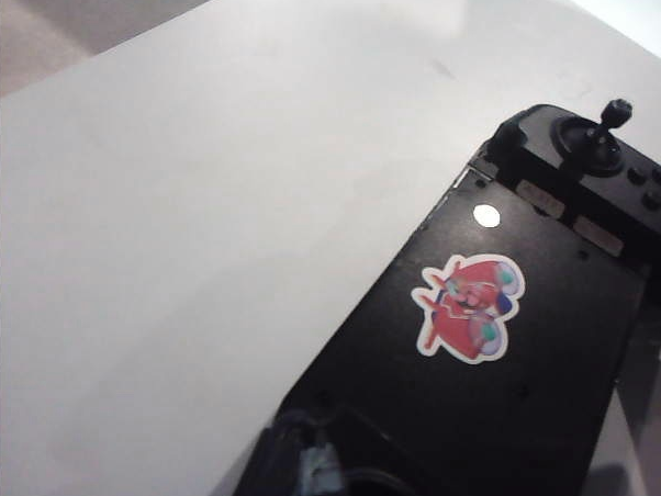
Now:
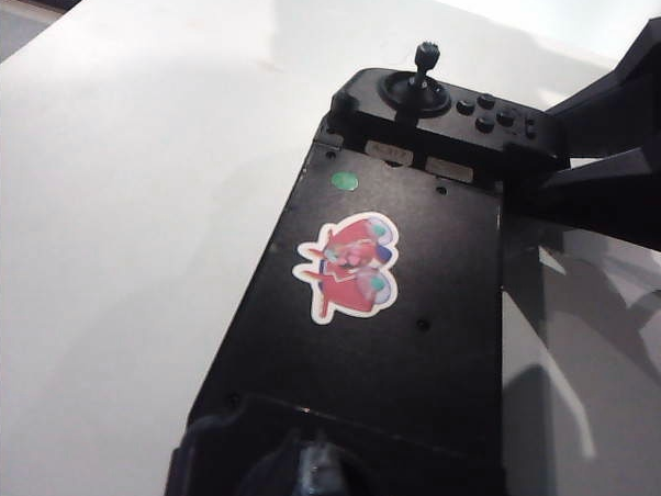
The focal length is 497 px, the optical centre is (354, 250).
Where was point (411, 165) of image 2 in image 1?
[559, 218]
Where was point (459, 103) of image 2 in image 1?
[631, 170]
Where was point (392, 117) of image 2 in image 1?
[557, 165]
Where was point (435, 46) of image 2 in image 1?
[629, 107]
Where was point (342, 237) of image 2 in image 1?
[467, 273]
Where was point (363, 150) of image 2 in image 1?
[515, 189]
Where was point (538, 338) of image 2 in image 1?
[630, 439]
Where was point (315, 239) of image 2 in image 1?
[442, 267]
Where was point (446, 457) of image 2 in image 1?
out of view
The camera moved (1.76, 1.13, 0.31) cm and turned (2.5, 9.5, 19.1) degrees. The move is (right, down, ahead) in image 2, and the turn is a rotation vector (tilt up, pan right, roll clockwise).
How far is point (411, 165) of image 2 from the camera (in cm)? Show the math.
Same point in image 1: (559, 218)
Lens distortion: small
Corrected for the turn = (559, 218) rotated by (-2.5, -9.5, -19.1) degrees = (452, 192)
Parallax in x = 452 - 411 = 41 px
Pixels from centre = 452 - 354 = 98 px
Depth = (focal length × move right - pixels from centre × move ahead) / parallax = (497 × 1.76 - 98 × 0.31) / 41 = (874.72 - 30.38) / 41 = 844.34 / 41 = 20.6 cm
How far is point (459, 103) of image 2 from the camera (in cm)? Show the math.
Same point in image 1: (631, 170)
Lens distortion: small
Corrected for the turn = (631, 170) rotated by (-2.5, -9.5, -19.1) degrees = (497, 130)
Parallax in x = 497 - 459 = 38 px
Pixels from centre = 497 - 354 = 143 px
Depth = (focal length × move right - pixels from centre × move ahead) / parallax = (497 × 1.76 - 143 × 0.31) / 38 = (874.72 - 44.33) / 38 = 830.39 / 38 = 21.9 cm
